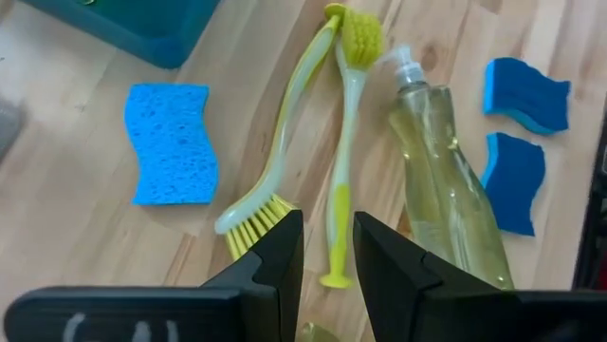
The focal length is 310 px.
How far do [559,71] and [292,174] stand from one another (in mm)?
374

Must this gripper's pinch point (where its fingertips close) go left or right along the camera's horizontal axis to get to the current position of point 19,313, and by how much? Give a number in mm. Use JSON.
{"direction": "left", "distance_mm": 42}

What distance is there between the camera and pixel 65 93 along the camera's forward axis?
10.35 inches

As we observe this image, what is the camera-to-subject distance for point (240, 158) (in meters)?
0.29

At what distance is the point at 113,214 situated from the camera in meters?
0.26

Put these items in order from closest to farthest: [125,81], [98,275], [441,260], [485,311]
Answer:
[485,311]
[441,260]
[98,275]
[125,81]

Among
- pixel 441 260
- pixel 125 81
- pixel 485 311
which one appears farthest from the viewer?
pixel 125 81

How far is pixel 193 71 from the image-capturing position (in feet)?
0.95

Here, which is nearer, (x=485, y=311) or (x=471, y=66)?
(x=485, y=311)

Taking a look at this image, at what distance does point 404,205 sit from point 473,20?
9.73 inches

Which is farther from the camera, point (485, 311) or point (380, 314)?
point (380, 314)

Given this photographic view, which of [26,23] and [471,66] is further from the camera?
[471,66]

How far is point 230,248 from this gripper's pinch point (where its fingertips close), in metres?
0.17

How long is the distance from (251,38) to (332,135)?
4.95 inches

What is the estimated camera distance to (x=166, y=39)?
0.23 metres

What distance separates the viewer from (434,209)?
0.28m

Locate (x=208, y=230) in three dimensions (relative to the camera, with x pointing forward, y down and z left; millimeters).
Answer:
(274, 50, 87)

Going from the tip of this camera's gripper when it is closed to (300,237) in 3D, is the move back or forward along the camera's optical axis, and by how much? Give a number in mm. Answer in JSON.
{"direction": "back", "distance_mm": 23}

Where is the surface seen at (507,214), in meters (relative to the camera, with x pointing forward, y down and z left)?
(0.329, 0.043, -0.218)

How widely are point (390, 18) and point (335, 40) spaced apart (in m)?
0.09

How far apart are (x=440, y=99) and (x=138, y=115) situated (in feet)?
0.87

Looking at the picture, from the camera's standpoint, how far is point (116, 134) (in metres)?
0.27

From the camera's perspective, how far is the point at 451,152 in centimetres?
28.3

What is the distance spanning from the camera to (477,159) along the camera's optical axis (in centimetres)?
34.5

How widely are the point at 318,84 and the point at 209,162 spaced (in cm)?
13.6

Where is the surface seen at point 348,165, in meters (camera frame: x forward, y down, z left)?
(0.298, -0.008, -0.042)

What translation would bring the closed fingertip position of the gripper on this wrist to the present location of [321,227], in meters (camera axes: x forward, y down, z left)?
(0.188, 0.033, -0.005)
